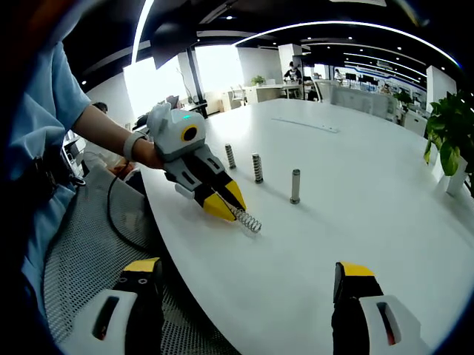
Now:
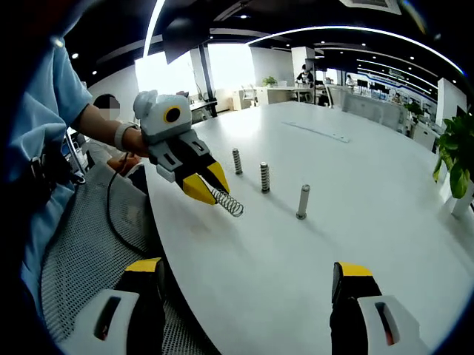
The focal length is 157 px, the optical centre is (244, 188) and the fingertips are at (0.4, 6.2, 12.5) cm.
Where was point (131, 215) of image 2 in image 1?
[131, 215]
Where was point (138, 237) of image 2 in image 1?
[138, 234]
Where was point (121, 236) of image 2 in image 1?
[121, 234]
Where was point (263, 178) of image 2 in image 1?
[255, 169]
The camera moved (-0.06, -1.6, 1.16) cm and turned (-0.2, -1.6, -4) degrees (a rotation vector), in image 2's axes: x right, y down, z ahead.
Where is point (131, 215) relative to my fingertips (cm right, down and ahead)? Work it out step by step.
Match in image 1: (131, 215)
Lens distortion: too large to triangulate
Estimated depth ≈ 24.6 cm
Right of the camera ≈ -22.3 cm
Down from the camera ≈ 5.2 cm
Offset = (right, down, depth) - fingertips = (-22.3, 5.2, 24.6) - (0.4, 6.2, 12.5) = (-22.7, -1.0, 12.1) cm
Is that point where the fingertips would close? no
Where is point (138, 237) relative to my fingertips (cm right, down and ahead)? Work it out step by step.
Match in image 1: (138, 234)
Lens distortion: too large to triangulate
Estimated depth ≈ 22.0 cm
Right of the camera ≈ -18.8 cm
Down from the camera ≈ 8.5 cm
Offset = (right, down, depth) - fingertips = (-18.8, 8.5, 22.0) - (0.4, 6.2, 12.5) = (-19.2, 2.3, 9.5) cm
Is that point where the fingertips would close? no
